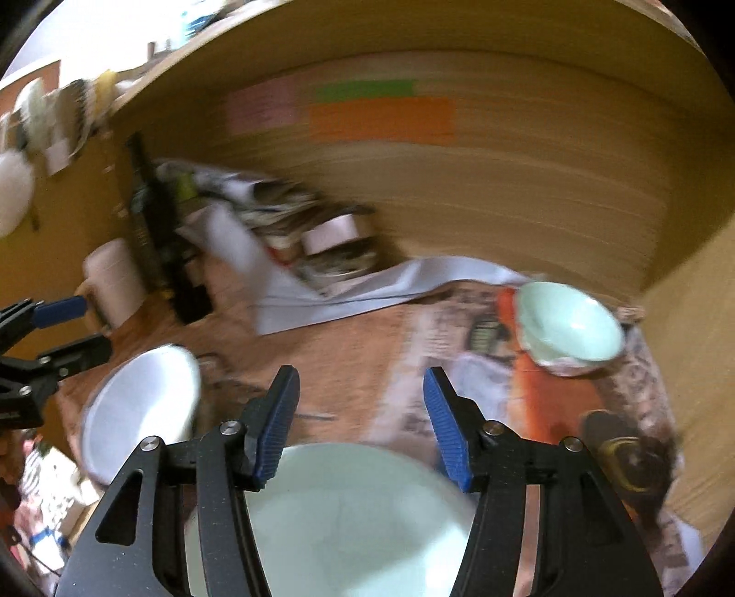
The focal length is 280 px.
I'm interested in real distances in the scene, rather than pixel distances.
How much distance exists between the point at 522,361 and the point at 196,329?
418 mm

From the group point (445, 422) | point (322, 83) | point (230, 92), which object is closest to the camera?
point (445, 422)

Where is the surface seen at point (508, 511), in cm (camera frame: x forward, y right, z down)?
(4.4, 3.3, 4.6)

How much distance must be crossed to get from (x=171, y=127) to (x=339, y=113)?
32.4 cm

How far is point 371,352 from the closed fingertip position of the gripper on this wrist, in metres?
0.181

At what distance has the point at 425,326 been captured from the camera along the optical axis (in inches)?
13.27

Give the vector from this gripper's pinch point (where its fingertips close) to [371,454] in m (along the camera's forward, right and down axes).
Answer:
(0.050, 0.007, 0.068)

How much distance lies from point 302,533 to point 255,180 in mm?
382

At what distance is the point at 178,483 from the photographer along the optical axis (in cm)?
6.0

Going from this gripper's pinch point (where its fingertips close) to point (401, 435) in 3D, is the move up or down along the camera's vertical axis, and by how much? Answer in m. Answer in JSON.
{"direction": "down", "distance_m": 0.075}

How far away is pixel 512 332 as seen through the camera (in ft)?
1.033

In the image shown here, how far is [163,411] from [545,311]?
0.458 metres

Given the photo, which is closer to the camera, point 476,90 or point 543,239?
point 476,90

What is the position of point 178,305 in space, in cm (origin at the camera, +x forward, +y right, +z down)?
(35.4, -26.6, 0.1)

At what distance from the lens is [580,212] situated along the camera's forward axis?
26.7cm

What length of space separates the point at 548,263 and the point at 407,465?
0.323 metres

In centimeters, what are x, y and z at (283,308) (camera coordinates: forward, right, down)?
(36.6, -10.2, 0.5)

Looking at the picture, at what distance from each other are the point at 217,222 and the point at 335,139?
0.204m

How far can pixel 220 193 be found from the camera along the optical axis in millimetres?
335

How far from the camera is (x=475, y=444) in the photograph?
6.9 centimetres

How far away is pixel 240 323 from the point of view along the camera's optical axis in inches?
13.65

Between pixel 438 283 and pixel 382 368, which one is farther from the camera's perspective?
pixel 438 283

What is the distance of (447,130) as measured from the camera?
291 mm

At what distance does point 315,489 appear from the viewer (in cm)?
17.2

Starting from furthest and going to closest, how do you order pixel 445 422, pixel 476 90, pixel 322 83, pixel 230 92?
pixel 230 92 → pixel 322 83 → pixel 476 90 → pixel 445 422

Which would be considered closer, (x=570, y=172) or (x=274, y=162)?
(x=570, y=172)

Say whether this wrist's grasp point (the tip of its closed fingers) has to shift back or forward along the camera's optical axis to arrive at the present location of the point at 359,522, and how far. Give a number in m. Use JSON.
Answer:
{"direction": "forward", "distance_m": 0.028}
